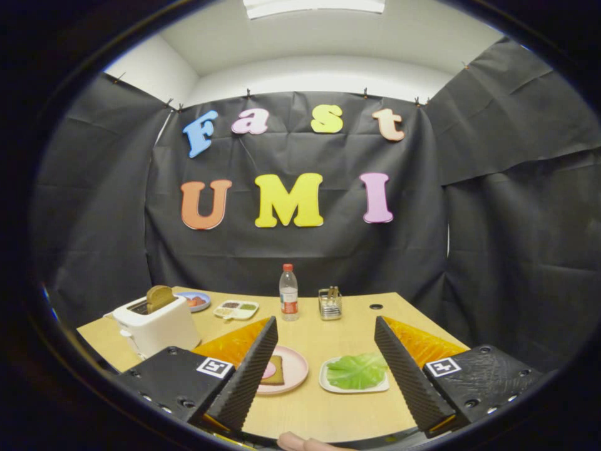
The Euclidean distance from the pink plate located at (297, 376) to the leafy greens located at (357, 371) measures 13.2 centimeters.
Point (366, 275) lies at a distance from point (218, 321) of about 78.2 centimeters.
The camera sees the leafy greens located at (357, 371) at a depth of 30.8 centimeters.
Point (355, 127) is at a depth of 105.4 centimeters.
